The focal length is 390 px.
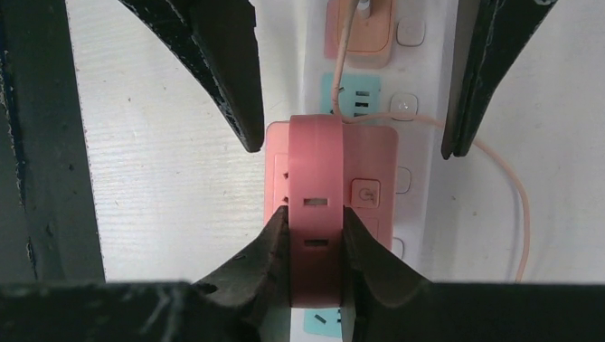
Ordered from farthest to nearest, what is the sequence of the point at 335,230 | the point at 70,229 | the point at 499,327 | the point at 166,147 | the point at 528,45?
the point at 70,229 → the point at 166,147 → the point at 528,45 → the point at 335,230 → the point at 499,327

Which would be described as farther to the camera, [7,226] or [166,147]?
[7,226]

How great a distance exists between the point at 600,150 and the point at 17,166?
40.6 cm

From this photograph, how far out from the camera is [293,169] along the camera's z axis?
0.118 meters

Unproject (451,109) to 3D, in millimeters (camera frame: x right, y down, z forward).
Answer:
(56, -23, 143)

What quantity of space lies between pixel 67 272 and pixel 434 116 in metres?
0.294

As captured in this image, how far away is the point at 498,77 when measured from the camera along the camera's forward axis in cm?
12.0

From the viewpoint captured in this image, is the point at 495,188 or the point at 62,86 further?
the point at 62,86

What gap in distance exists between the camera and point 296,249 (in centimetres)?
9.9

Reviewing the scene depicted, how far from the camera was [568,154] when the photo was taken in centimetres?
22.6

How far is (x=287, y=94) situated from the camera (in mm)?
258

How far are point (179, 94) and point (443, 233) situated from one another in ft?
0.658

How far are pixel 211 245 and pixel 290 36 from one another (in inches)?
6.05

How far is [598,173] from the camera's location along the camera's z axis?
22.4cm

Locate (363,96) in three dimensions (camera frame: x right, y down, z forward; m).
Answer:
(0.036, -0.044, 0.229)

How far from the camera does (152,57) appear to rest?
0.903 ft

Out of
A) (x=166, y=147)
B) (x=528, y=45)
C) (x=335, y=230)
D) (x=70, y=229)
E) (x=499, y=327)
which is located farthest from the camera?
(x=70, y=229)

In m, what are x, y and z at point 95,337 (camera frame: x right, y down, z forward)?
(-0.017, 0.013, 0.032)

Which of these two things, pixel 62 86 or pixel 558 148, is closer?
pixel 558 148

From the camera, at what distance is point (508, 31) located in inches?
4.22

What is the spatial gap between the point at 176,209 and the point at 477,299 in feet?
0.893

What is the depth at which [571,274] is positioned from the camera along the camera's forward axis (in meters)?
0.232

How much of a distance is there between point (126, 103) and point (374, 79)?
17.7cm
